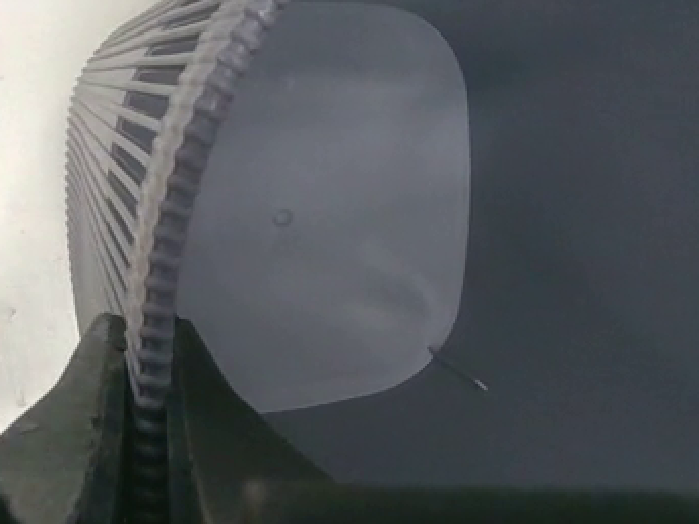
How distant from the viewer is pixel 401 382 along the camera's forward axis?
0.30 m

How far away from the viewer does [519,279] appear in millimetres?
283

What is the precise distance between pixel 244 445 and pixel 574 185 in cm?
19.5

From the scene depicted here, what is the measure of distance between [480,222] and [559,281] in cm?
2.9

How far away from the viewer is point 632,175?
0.844 feet

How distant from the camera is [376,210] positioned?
282 millimetres

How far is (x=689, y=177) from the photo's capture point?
0.25m

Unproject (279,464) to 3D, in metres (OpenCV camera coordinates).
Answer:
(-0.007, 0.020, 0.086)

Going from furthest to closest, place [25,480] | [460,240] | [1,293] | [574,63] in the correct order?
[1,293]
[460,240]
[574,63]
[25,480]

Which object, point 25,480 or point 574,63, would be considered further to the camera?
point 574,63

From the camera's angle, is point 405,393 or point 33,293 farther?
point 33,293

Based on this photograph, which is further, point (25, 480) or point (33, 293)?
point (33, 293)

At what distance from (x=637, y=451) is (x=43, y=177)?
13.60 inches

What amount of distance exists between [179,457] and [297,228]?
0.633 ft

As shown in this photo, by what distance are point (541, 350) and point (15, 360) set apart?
0.31 m

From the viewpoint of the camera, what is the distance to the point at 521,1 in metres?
0.24

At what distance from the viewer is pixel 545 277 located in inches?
10.96

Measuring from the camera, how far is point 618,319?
0.27m

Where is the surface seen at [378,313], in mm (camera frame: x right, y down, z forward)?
(8, 16, 290)

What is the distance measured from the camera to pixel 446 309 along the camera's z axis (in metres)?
0.29

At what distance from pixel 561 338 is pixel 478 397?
0.03m

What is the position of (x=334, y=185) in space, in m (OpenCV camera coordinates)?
(-0.006, -0.024, 0.277)

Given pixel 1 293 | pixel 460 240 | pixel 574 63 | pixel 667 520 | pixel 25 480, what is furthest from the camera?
pixel 1 293
